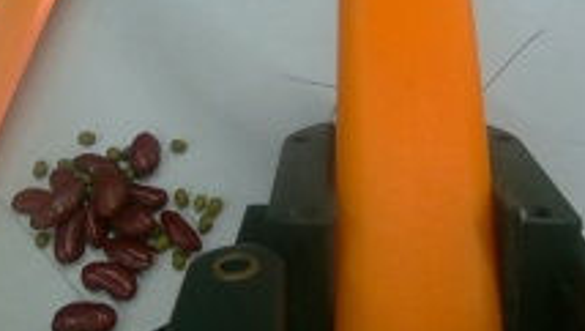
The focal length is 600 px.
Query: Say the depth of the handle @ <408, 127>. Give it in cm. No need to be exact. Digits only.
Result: 9
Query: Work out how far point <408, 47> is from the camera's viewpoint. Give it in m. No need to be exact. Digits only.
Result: 0.10
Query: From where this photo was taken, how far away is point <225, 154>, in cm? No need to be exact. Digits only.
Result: 19
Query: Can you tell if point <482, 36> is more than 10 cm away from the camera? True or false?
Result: true
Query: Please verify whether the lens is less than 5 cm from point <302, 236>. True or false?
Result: false
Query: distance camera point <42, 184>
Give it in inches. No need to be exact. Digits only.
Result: 7
